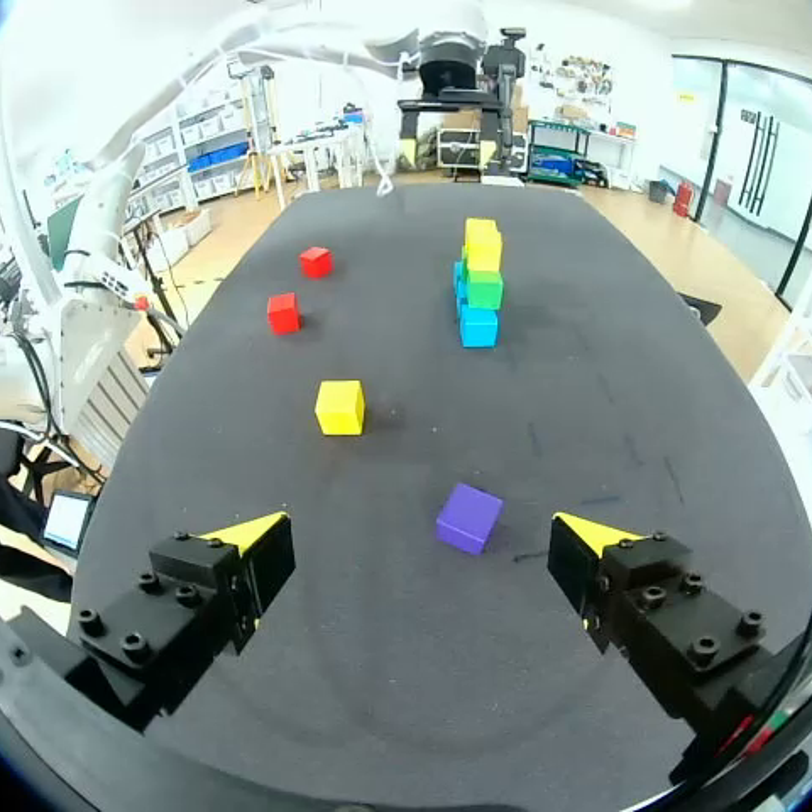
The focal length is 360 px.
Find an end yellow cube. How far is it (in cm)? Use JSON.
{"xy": [342, 405], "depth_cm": 24.9}
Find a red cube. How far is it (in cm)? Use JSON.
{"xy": [315, 261], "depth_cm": 41.7}
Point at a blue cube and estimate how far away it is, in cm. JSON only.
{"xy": [477, 322], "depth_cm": 31.8}
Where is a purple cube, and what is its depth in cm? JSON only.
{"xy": [469, 515], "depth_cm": 19.3}
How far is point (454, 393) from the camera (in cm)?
29.6
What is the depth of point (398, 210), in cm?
59.5
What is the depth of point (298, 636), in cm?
16.6
